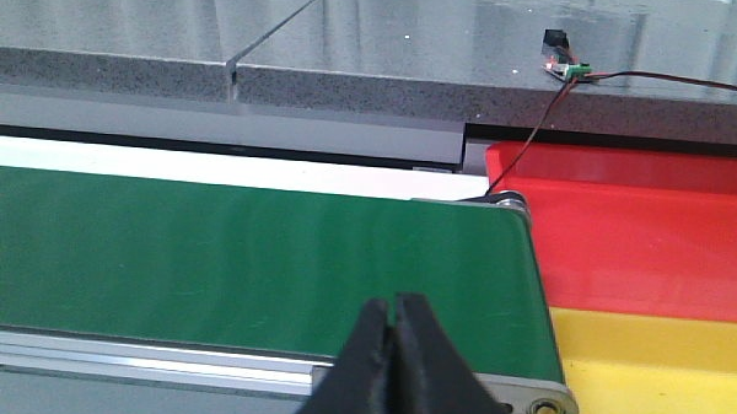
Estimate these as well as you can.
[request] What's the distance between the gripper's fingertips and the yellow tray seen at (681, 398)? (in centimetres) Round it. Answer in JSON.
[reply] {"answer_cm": 29}
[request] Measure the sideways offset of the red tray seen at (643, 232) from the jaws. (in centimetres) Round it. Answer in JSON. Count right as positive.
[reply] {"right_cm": 21}
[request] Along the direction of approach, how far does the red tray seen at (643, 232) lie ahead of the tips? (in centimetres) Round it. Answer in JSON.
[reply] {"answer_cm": 37}
